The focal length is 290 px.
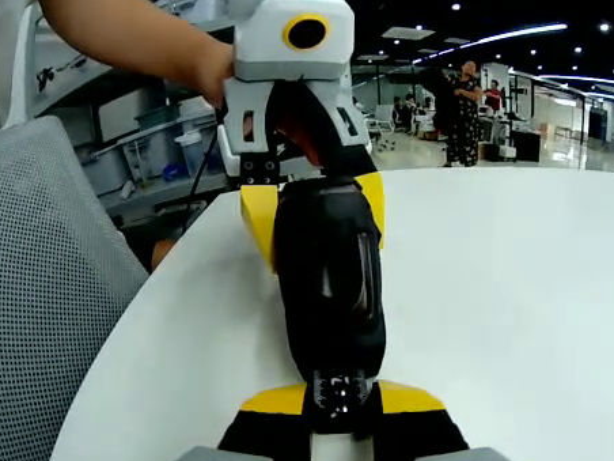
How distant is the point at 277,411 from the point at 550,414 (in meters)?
0.122

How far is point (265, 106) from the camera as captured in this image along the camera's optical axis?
0.578 ft

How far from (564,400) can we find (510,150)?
14.790 feet

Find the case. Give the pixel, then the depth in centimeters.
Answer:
(328,271), 11.7 centimeters

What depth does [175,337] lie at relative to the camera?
169 millimetres

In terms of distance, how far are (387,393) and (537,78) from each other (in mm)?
6933

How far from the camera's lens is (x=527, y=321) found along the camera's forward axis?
0.130 metres

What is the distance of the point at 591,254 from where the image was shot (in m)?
0.170

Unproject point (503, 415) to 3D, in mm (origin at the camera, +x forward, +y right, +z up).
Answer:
(85, 84, -82)

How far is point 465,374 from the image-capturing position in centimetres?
11.2

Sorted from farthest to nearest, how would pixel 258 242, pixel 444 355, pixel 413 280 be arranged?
pixel 413 280 > pixel 258 242 > pixel 444 355

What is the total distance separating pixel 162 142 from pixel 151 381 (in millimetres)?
1246

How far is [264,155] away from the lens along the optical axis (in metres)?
0.171

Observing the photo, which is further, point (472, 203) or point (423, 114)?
point (423, 114)

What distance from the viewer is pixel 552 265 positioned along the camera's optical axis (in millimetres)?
173

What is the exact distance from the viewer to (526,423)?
76mm

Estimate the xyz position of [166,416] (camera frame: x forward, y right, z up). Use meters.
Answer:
(0.112, -0.076, -0.092)

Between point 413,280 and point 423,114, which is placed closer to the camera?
point 413,280
